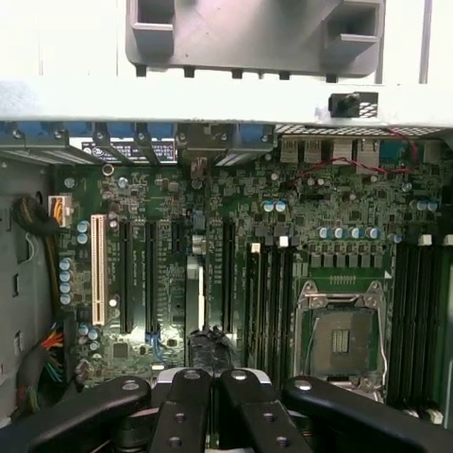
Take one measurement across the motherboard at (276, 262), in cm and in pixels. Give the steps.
Real size ≈ 27.5 cm
Edges: (59, 259), (397, 264)
Size in the image = √((397 - 59)² + (264 - 259)²) = 338 px
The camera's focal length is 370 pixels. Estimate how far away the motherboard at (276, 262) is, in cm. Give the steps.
Distance = focal length · real size / size in the image = 370 · 27.5 / 338 = 30.1 cm
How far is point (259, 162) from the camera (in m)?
0.292
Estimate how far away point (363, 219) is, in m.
0.301
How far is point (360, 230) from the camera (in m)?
0.297
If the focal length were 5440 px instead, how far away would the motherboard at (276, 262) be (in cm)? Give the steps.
Distance = focal length · real size / size in the image = 5440 · 27.5 / 338 = 442.6 cm
